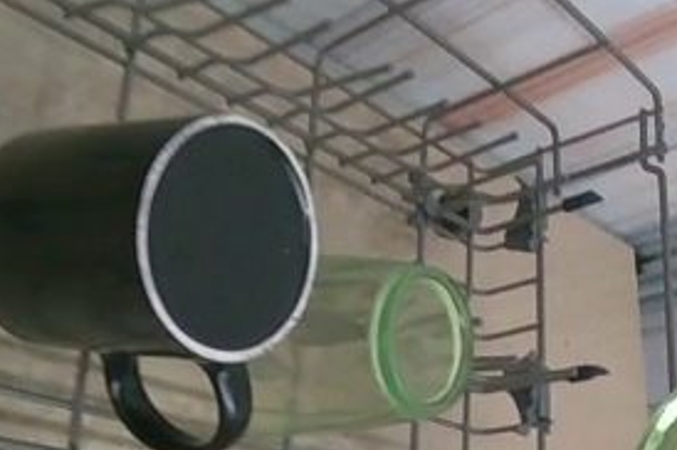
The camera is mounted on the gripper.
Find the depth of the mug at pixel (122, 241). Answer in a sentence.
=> As far as I can tell, the mug at pixel (122, 241) is 284 mm from the camera.
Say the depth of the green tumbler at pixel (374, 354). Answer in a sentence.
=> In this image, the depth of the green tumbler at pixel (374, 354) is roughly 372 mm.
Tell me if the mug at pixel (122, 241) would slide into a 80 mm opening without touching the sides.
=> No
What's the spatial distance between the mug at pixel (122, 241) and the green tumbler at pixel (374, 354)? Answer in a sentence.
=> The distance from the mug at pixel (122, 241) to the green tumbler at pixel (374, 354) is 118 mm.
